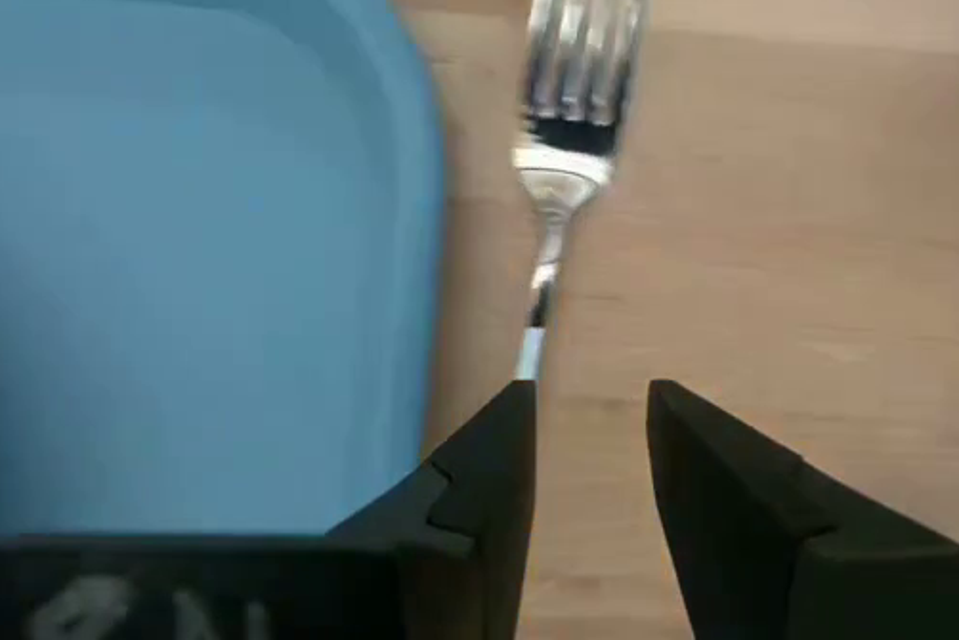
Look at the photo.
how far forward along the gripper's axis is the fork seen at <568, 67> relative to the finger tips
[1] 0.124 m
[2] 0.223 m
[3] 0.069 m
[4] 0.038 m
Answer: [3]
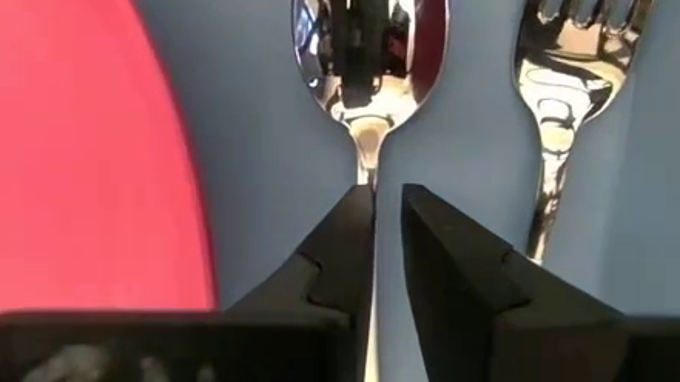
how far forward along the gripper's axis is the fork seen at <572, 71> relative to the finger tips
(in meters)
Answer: 0.011 m
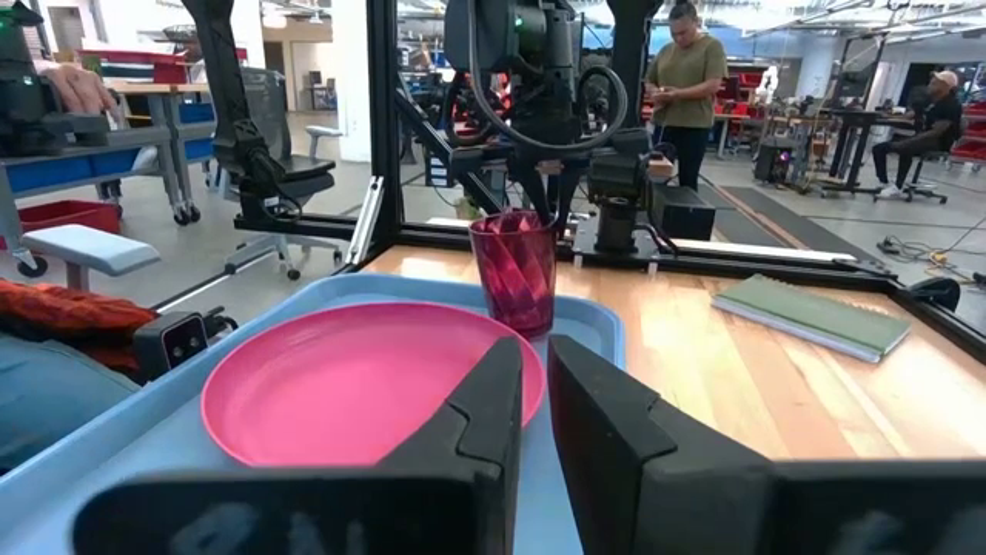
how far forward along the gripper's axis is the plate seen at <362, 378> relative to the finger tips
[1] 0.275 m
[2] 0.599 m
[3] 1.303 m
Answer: [1]
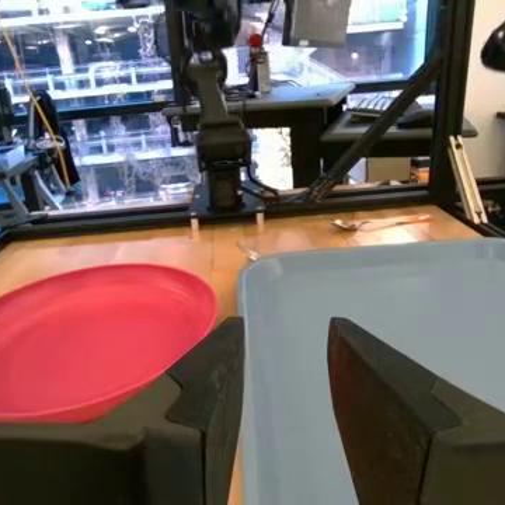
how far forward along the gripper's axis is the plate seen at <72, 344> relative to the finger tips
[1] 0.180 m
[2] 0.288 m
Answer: [2]
